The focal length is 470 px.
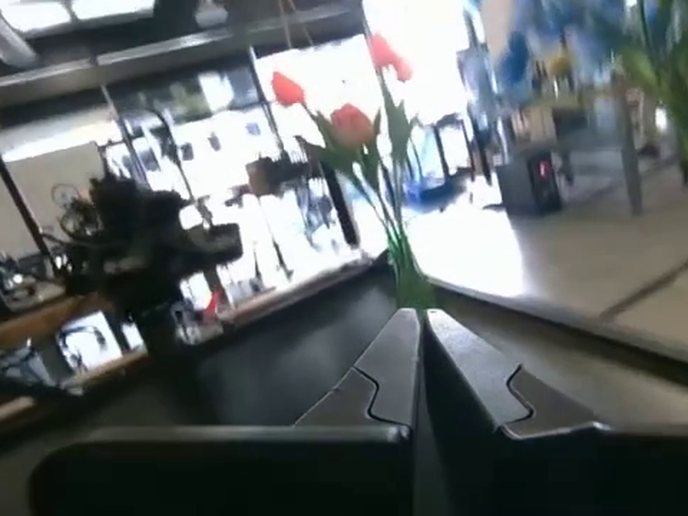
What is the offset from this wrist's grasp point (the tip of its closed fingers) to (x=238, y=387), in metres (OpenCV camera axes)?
(-0.149, 0.143, 0.482)

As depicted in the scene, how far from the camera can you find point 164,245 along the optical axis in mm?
573

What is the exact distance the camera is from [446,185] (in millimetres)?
4856

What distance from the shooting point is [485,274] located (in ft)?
9.339

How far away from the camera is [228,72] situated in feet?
16.059

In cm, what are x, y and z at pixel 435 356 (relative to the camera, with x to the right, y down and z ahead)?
(1.7, 1.9, 8.8)

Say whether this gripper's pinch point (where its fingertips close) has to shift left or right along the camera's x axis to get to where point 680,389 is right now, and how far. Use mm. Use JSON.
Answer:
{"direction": "right", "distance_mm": 232}

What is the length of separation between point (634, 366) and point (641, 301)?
6.291 feet

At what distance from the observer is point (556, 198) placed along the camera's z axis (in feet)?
11.249

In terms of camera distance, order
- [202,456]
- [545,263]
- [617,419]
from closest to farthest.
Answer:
[202,456]
[617,419]
[545,263]

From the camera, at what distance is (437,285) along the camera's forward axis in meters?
0.662

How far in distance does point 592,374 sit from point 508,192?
3.554 meters

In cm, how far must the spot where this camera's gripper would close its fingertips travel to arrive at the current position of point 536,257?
294.5

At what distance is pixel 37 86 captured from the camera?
14.898 ft

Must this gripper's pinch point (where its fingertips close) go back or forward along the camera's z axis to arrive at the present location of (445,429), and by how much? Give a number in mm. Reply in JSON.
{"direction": "back", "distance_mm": 25}

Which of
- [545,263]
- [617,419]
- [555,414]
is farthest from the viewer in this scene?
[545,263]

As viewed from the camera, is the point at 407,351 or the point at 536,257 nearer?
the point at 407,351

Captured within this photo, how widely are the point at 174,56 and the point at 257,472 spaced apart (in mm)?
5417

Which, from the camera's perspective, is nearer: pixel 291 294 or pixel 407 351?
pixel 407 351

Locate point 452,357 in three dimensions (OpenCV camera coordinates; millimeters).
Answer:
(18, 17, 78)

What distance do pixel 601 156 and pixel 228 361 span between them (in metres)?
3.314

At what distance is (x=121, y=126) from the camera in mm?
4710

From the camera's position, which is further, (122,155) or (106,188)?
(122,155)

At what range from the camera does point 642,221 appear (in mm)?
2763

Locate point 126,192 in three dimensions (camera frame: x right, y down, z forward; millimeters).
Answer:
(-271, -82, 608)

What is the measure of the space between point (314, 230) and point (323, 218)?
5.77 inches

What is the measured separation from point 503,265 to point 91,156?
151.33 inches
